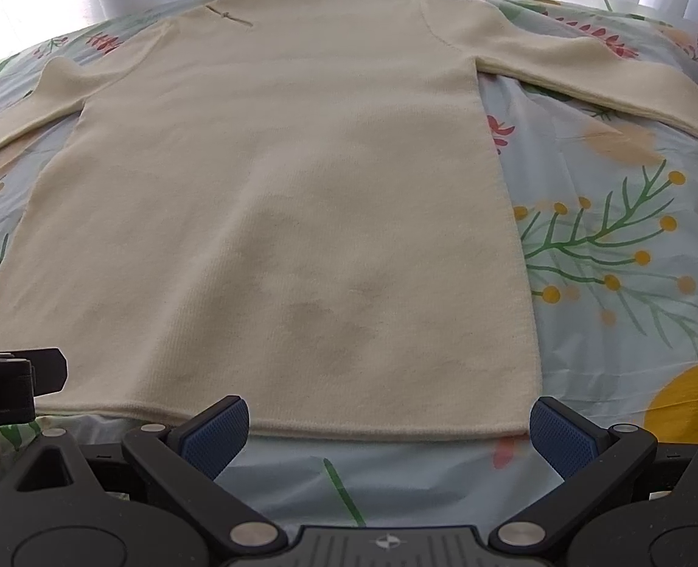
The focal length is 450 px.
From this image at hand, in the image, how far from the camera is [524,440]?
0.654 feet

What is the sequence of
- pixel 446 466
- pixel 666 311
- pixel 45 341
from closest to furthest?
pixel 446 466
pixel 666 311
pixel 45 341

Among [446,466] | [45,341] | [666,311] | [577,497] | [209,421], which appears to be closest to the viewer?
[577,497]

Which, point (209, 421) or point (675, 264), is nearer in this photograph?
point (209, 421)

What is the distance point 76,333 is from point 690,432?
36.3 centimetres

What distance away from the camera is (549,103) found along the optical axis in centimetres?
33.9

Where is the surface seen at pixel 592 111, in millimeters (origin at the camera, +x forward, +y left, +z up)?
(340, -211, 154)

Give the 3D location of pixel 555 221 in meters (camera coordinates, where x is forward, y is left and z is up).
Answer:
(0.269, -0.131, 0.041)

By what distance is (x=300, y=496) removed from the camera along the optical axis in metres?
0.196

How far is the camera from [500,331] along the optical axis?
0.758 ft

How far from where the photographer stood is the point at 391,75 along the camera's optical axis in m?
0.370

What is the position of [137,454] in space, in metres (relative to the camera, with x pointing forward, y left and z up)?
(0.077, 0.041, -0.032)

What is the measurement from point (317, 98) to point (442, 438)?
28.4cm

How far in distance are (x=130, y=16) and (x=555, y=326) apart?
2.315 feet

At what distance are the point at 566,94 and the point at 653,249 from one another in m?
0.184

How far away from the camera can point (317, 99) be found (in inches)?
14.06

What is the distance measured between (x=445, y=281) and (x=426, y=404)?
72 millimetres

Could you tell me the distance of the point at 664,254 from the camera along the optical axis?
0.792 ft

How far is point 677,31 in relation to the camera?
416 millimetres

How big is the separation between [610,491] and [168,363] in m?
0.219

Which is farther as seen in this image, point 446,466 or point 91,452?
point 446,466

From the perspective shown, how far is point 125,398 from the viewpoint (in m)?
0.218

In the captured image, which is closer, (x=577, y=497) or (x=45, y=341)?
(x=577, y=497)
